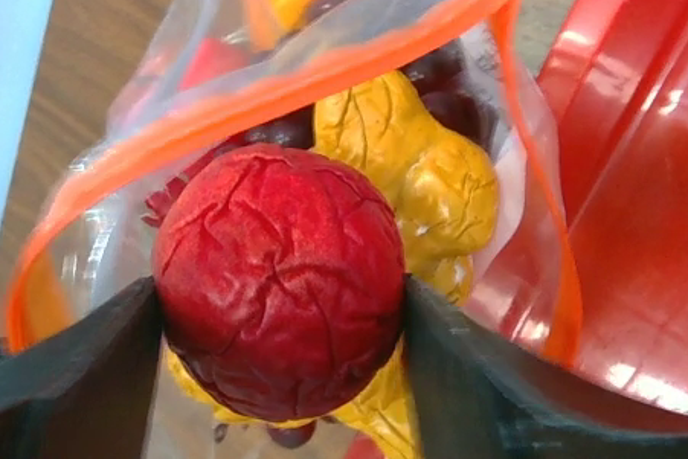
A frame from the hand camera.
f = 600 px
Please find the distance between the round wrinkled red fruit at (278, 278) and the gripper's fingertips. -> My estimate: 2.8 cm.
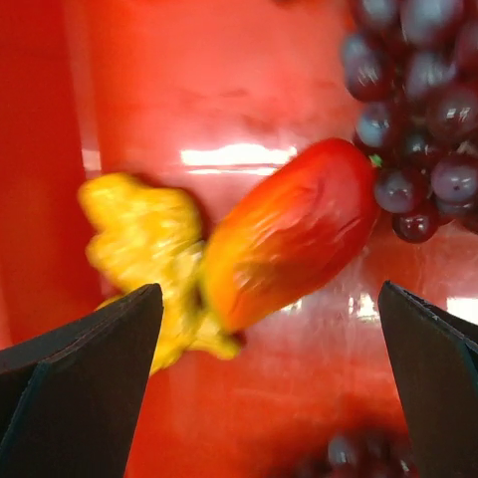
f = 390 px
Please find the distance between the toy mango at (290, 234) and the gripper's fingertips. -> My estimate: 3.2 cm.
